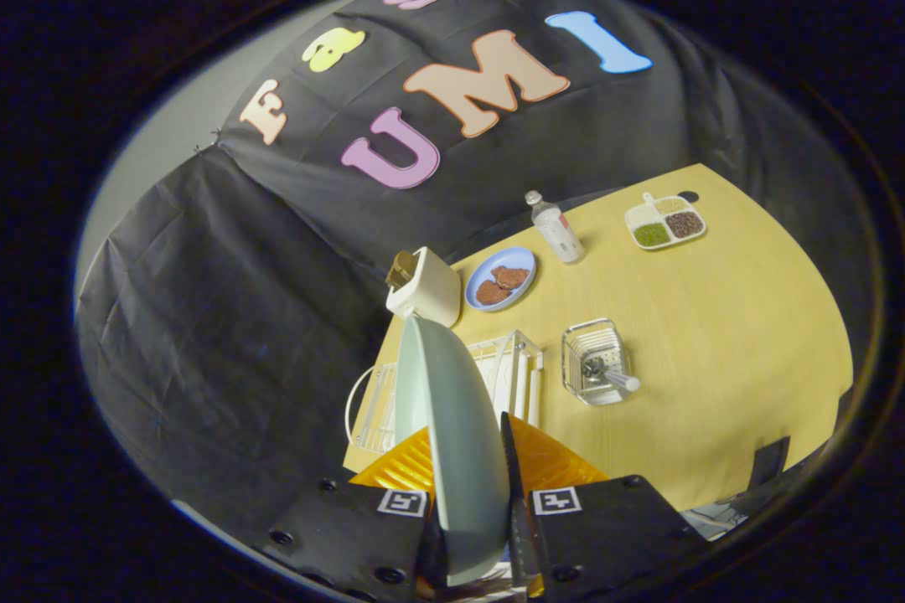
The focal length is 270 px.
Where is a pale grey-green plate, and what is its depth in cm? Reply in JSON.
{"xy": [452, 435], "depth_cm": 8.2}
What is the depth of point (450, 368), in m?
0.110
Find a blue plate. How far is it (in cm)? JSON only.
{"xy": [500, 277], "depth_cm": 67.8}
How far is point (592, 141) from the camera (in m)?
0.580
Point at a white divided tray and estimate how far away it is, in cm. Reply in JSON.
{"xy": [666, 222], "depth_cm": 44.0}
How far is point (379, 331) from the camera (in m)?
1.098
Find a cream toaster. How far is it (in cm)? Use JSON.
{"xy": [423, 288], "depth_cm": 63.8}
